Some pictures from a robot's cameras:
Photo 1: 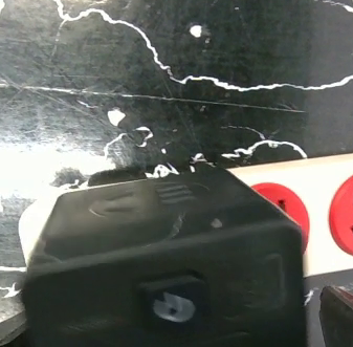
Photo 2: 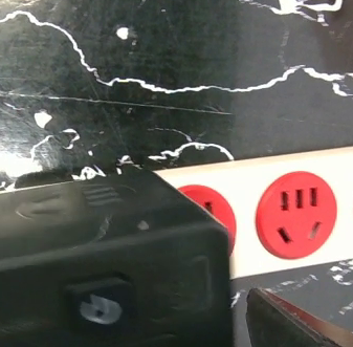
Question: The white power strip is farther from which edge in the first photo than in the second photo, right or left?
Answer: left

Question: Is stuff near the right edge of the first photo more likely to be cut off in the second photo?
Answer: no

